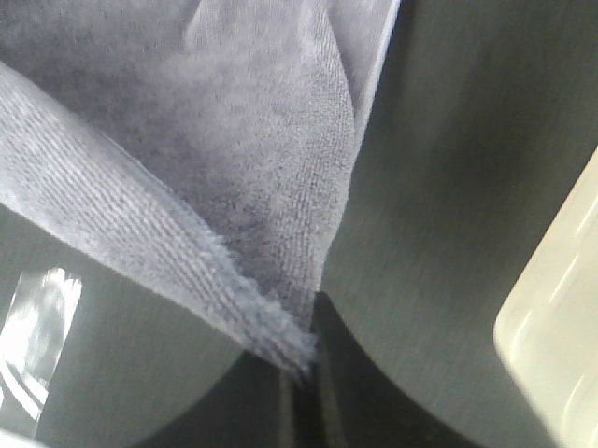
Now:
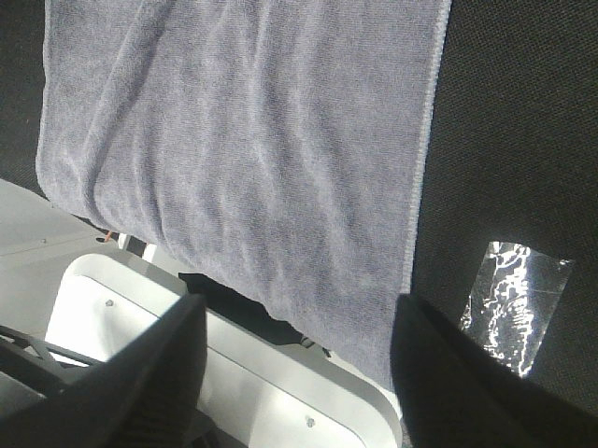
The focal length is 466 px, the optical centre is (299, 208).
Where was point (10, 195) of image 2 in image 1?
out of view
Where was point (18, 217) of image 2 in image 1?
out of view
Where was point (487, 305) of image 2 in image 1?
out of view
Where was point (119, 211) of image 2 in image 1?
out of view
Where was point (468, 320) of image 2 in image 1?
out of view
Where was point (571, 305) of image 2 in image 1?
out of view
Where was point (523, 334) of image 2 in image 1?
out of view
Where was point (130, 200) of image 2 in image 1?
out of view
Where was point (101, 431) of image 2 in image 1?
on the gripper
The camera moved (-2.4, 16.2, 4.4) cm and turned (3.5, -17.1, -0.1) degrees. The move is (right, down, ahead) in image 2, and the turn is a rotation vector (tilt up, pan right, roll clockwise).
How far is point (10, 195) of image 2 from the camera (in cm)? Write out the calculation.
In image 1: out of view, so can't triangulate
Depth ~ 106.0 cm
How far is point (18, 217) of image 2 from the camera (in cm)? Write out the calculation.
In image 1: out of view, so can't triangulate
Depth ~ 102.9 cm
